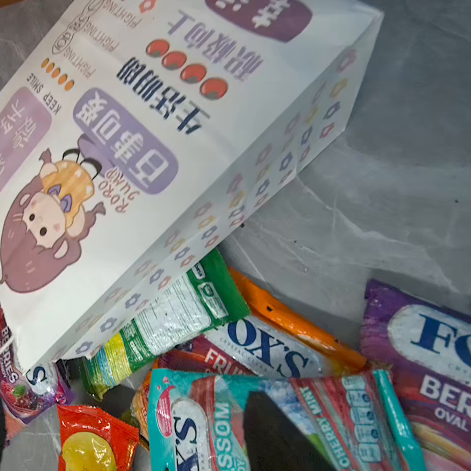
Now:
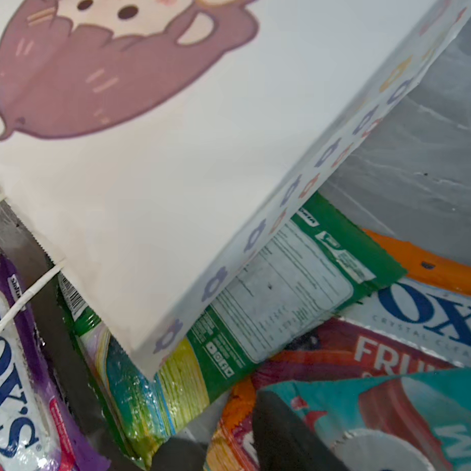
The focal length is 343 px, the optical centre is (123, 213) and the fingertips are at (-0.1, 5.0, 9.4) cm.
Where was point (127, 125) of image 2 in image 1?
[33, 292]
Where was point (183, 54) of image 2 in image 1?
[55, 263]
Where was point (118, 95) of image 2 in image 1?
[34, 277]
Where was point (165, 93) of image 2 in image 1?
[46, 281]
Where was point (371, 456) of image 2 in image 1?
[186, 411]
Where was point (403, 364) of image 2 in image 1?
[227, 368]
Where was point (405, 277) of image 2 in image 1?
[250, 315]
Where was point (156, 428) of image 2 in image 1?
[105, 381]
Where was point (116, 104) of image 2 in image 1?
[32, 282]
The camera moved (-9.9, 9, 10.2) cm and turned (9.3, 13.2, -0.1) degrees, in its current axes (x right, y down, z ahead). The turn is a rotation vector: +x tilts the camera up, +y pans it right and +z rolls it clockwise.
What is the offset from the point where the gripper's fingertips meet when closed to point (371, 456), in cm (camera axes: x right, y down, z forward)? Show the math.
Same point in image 1: (186, 411)
Lens distortion: small
Without the rotation = (186, 411) rotated by (-9.3, -13.2, 0.1) degrees = (108, 490)
Shift in x = 108 - 371 = -263 px
Pixels from centre = 108 - 123 = -15 px
Depth = (focal length · move right - pixels from centre · move ahead) / shift = (343 · (-9.9) - (-15) · 10.2) / (-263) = (-3395.7 - (-153)) / (-263) = -3242.7 / (-263) = 12.3 cm
Right of the camera ≈ 8.9 cm
Down from the camera ≈ 8.1 cm
Offset = (right, down, depth) - fingertips = (8.9, 8.1, 12.3) - (-0.1, 5.0, 9.4) = (9.0, 3.1, 2.9) cm
Between the fingers? no
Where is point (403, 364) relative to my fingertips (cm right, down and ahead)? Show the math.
Same point in image 1: (227, 368)
Lens distortion: small
Without the rotation = (227, 368) rotated by (-9.3, -13.2, 0.1) degrees = (150, 432)
Shift in x = 150 - 403 = -253 px
Pixels from centre = 150 - 123 = 27 px
Depth = (focal length · move right - pixels from centre · move ahead) / shift = (343 · (-9.9) - 27 · 10.2) / (-253) = (-3395.7 - 275.4) / (-253) = -3671.1 / (-253) = 14.5 cm
Right of the camera ≈ 11.9 cm
Down from the camera ≈ 6.0 cm
Offset = (right, down, depth) - fingertips = (11.9, 6.0, 14.5) - (-0.1, 5.0, 9.4) = (12.0, 1.0, 5.1) cm
Between the fingers? no
